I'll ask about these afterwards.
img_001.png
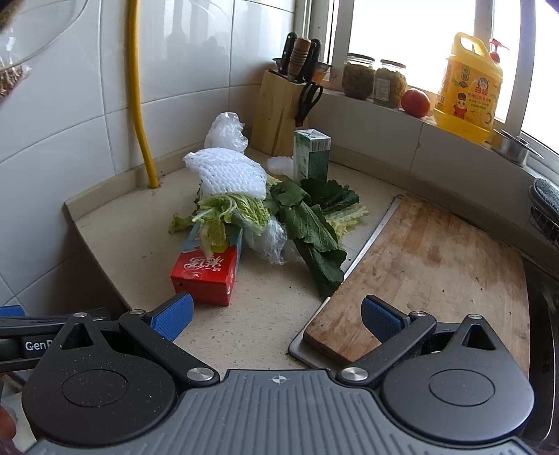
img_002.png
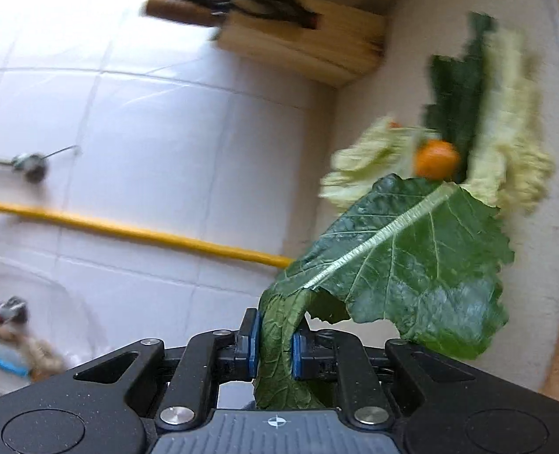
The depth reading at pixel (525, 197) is 6 inches.
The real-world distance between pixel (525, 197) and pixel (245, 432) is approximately 7 inches.
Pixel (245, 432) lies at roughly 2 inches from the camera.
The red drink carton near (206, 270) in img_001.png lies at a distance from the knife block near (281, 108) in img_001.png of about 18 inches.
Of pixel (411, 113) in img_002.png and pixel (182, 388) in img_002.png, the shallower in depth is pixel (182, 388) in img_002.png.
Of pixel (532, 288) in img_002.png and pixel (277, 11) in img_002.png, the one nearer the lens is pixel (532, 288) in img_002.png.
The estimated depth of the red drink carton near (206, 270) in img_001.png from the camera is 11 inches.
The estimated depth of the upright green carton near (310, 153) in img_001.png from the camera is 15 inches.
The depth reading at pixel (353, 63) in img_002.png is 15 inches.
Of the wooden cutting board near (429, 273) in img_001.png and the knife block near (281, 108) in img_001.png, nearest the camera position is the wooden cutting board.
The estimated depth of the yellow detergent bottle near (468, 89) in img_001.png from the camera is 15 inches.
